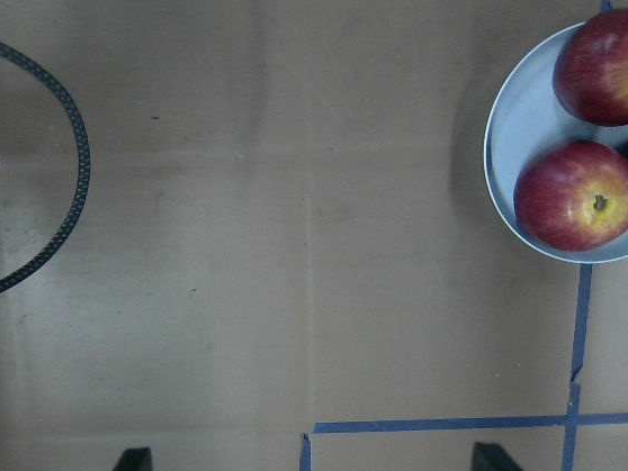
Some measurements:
Relative to the apple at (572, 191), is the camera's pointing error a rightward one?
(A) yes
(B) no
Answer: (B)
A stop to keep the apple from being shoved away by the gripper should go on which side of the apple, right or left, in the camera's view?
(A) right
(B) left
Answer: (A)
